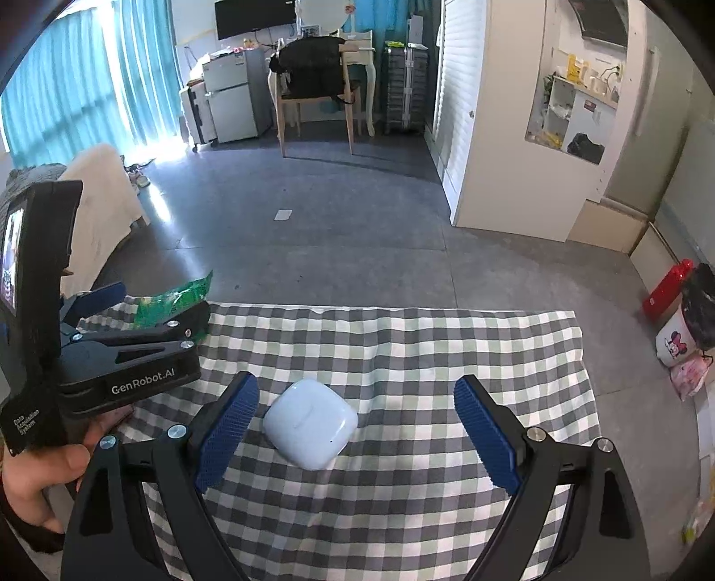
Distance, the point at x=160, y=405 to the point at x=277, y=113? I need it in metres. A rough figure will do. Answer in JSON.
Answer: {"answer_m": 1.70}
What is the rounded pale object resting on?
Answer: It is resting on a black-and-white checked cloth.
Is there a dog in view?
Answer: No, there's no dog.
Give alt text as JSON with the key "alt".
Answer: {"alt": "A gripper's two open jaws over a checked cloth with a small pale rounded object, in a room with a grey floor and blue curtains"}
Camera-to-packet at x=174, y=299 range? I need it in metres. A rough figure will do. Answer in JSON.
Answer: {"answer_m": 0.21}
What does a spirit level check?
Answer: It checks whether a surface is perfectly horizontal or vertical.
